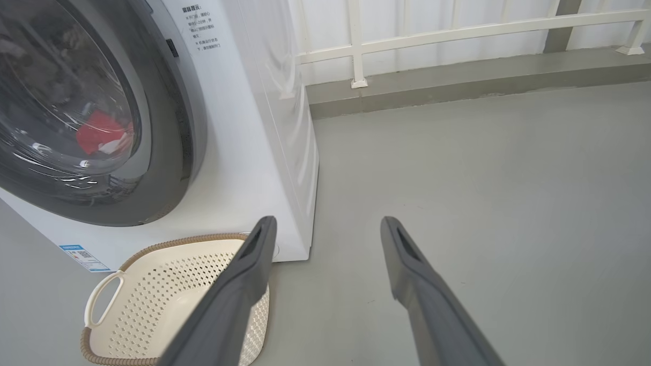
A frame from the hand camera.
Am I right that point 580,350 is closer to the camera than point 599,116, or not?
a: Yes
b: No
-> a: Yes
Which has the lower depth value, point 571,147 or point 568,102?
a: point 568,102
b: point 571,147
-> b: point 571,147
Distance from point 472,174 to point 599,116?
a: 0.285 metres
b: 0.521 metres
-> b: 0.521 metres
Which would the camera see as farther away: point 275,326 or point 472,174?
a: point 275,326
b: point 472,174
-> b: point 472,174
How far is point 38,109 to point 580,350?
a: 0.270 metres
b: 0.524 metres
c: 1.017 metres
-> c: 1.017 metres
Tell me the distance from the viewpoint to point 38,109.
a: 0.733 metres
b: 1.172 metres
c: 0.459 metres
-> c: 0.459 metres
distance point 275,326 and point 571,147
a: 0.391 metres
b: 0.599 metres
c: 0.919 metres
d: 0.255 metres
-> c: 0.919 metres
